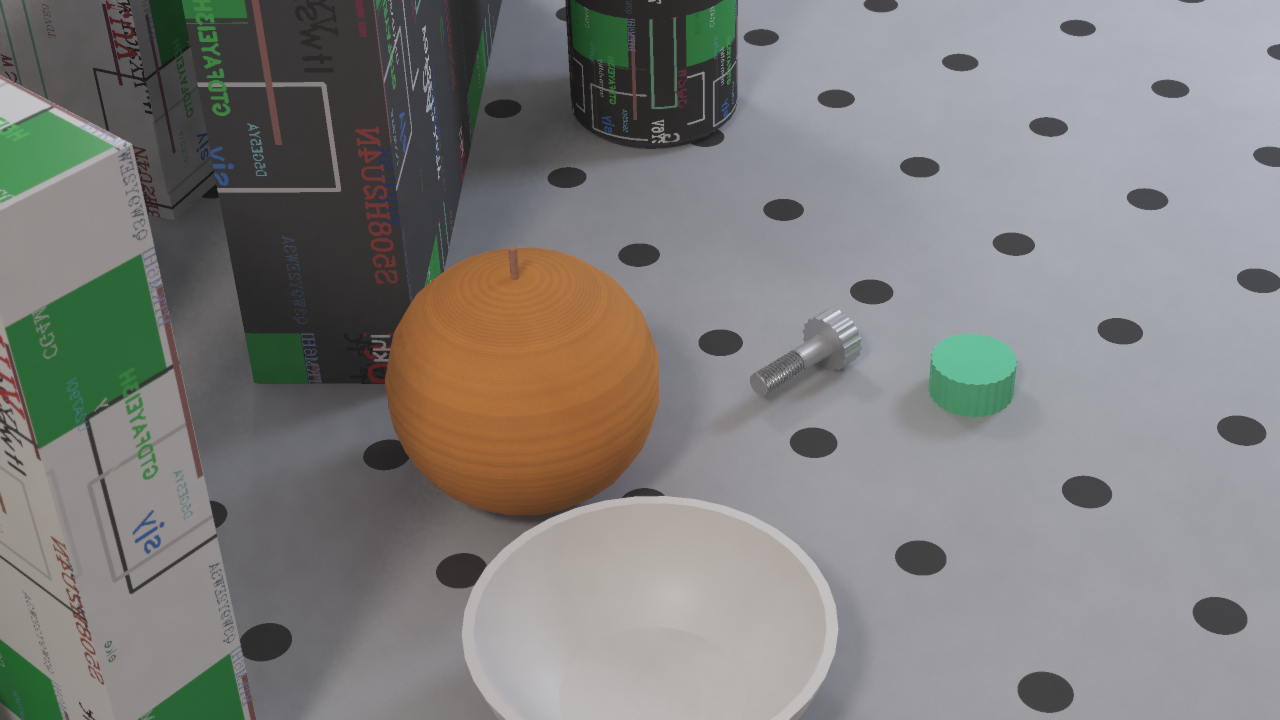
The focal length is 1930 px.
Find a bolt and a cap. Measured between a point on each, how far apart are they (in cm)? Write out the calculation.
Bolt: pixel (819, 347), depth ~ 62.4 cm
Cap: pixel (972, 375), depth ~ 61.0 cm
Gap across the image ~ 4.8 cm
Depth gap = 62.4 - 61.0 = 1.4 cm
Straight-line distance = sqrt(gap across the image**2 + depth gap**2) = sqrt(4.8**2 + 1.4**2) = 5.0 cm
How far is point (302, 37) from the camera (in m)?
0.56
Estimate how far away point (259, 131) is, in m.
0.58
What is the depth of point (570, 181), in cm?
73.2
